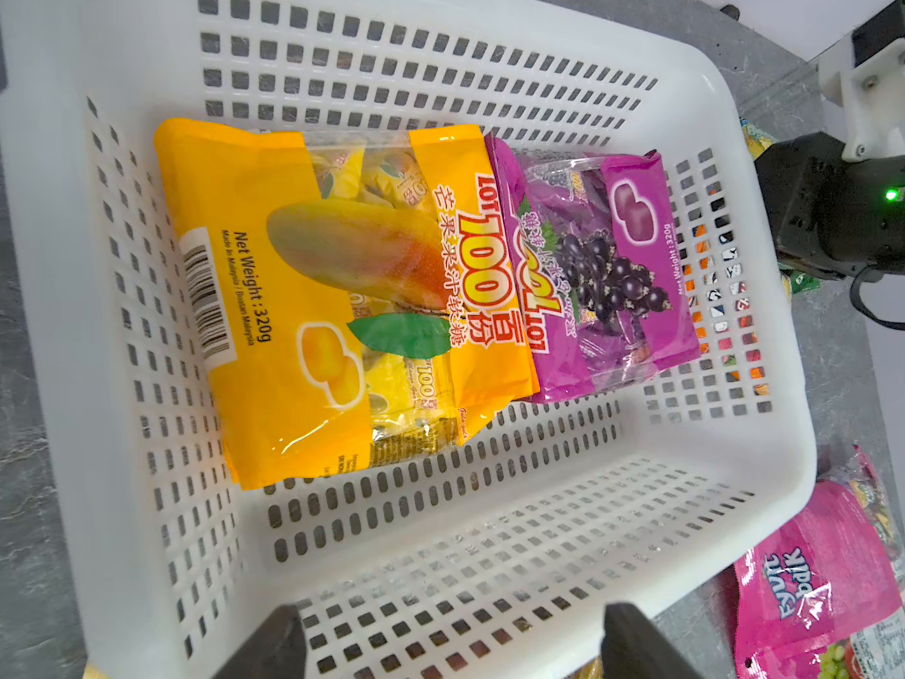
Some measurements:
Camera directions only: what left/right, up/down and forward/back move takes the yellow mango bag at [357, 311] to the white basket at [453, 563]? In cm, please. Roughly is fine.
Right by 4 cm, then down by 11 cm, then forward by 4 cm.

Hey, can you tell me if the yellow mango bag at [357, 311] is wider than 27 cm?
No.

